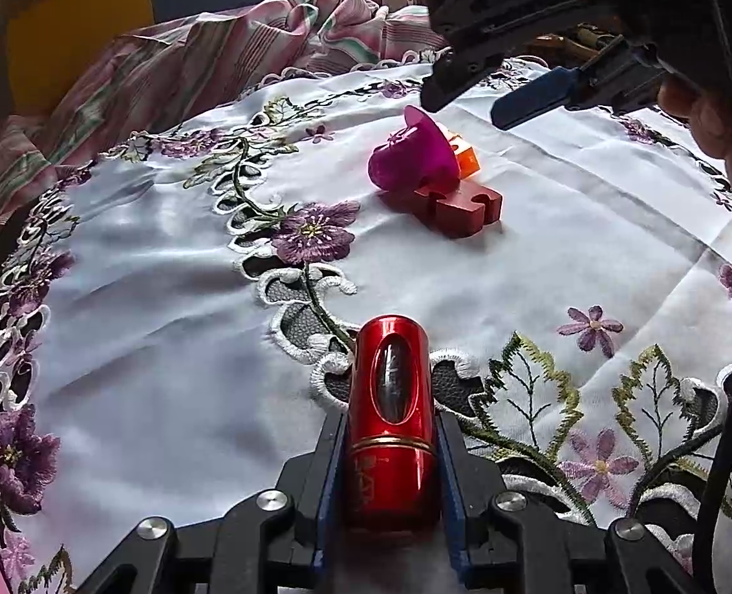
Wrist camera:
Question: How far back from the lens is the surface at (103, 258)? Measure in centimetres. Roughly is fine. Say it as you would aloud.
Answer: twenty-one centimetres

Question: Depth of the surface at (646, 117) from the viewer? Measure in centimetres. Roughly is fine. Say it as you would aloud.
Answer: forty centimetres

Question: Say the depth of the surface at (257, 439). Measure in centimetres. Roughly is fine. Say it as you would aloud.
Answer: twelve centimetres

Question: How far from the camera would you say the surface at (135, 485) is? Measure in centimetres. Roughly is fine. Say it as you would aloud.
Answer: eleven centimetres

Question: Camera distance of the surface at (272, 276)? Measure in centimetres. Roughly is fine. Say it as you would aloud.
Answer: eighteen centimetres

